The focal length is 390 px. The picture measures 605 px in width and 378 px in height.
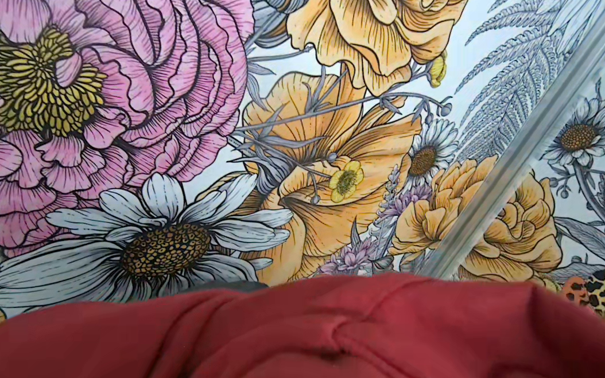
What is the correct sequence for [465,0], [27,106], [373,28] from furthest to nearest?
[465,0], [373,28], [27,106]

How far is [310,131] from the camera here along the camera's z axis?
1.544 ft

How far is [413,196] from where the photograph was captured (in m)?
0.653

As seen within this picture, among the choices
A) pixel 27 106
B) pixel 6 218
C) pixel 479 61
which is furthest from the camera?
pixel 479 61

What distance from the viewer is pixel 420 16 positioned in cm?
45.3

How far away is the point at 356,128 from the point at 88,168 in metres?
0.314

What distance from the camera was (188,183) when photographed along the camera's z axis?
0.429 metres

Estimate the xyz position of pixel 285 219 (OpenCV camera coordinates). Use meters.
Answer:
(-0.025, 0.039, 0.536)

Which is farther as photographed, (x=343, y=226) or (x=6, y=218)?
(x=343, y=226)

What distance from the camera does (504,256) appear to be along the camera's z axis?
0.729m

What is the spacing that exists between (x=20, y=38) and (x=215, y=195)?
23.4 cm

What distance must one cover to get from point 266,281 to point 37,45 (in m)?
0.410

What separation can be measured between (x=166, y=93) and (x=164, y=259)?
8.00 inches

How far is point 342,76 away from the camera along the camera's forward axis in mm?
449

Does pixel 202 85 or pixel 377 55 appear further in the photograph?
pixel 377 55

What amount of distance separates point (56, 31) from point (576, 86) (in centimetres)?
73.5

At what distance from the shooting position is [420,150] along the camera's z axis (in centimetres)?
59.3

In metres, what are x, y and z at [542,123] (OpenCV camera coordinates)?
(0.410, -0.106, 0.673)

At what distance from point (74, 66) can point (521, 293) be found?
1.126ft

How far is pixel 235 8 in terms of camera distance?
34.8 cm

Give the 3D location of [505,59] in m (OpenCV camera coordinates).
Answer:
(0.293, -0.176, 0.565)

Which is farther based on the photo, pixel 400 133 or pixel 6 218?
pixel 400 133

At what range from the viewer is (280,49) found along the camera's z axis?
1.285 feet
